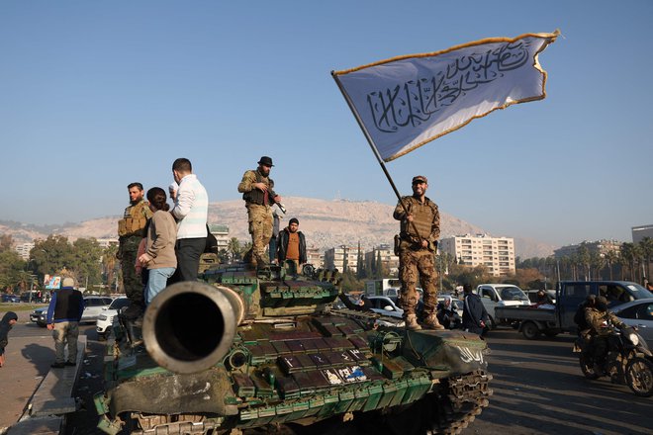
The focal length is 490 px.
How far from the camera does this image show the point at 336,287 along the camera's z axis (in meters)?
6.48

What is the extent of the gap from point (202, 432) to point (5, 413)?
5037 mm

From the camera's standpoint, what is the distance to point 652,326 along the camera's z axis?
35.2 feet

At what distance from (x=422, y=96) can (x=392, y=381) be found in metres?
3.93

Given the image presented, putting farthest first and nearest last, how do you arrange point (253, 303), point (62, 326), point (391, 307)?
point (391, 307)
point (62, 326)
point (253, 303)

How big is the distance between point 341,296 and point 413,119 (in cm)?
274

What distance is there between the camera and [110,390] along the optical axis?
3918 mm

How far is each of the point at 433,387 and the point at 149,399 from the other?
2949 millimetres

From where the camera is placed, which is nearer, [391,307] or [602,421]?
[602,421]

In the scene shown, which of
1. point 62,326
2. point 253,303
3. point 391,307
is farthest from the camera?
point 391,307

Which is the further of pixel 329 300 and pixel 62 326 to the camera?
pixel 62 326

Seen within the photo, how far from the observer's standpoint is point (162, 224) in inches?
191

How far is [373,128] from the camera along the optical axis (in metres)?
6.80

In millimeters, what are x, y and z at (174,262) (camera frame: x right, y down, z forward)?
(-1553, 460, 4992)

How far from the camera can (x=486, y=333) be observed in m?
18.8

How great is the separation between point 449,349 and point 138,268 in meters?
3.42

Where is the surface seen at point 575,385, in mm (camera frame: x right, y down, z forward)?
(4575, 3084, 8977)

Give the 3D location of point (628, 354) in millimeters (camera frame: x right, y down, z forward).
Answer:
(5175, 2346, 8359)

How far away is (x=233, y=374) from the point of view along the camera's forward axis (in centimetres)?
442

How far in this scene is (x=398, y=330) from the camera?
5.86 m

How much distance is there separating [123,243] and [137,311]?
1473 millimetres

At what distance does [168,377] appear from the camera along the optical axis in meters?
3.96

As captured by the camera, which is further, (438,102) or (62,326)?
(62,326)
